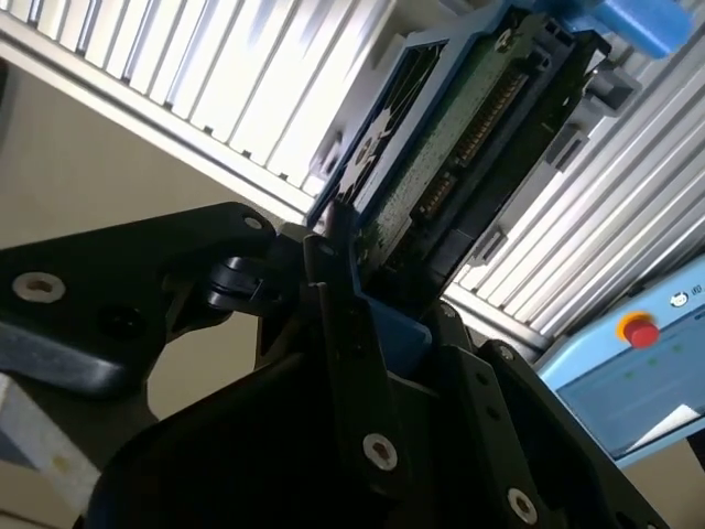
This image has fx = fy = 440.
How far does the camera sit from the surface at [666, 405]? Tell me briefly.
I'd estimate 49.9 centimeters.
Which is closest to the camera between the surface at [283, 63] and the green circuit board at [441, 153]? Tell me briefly. Write "absent" for anything that's not in the picture.
The green circuit board at [441, 153].
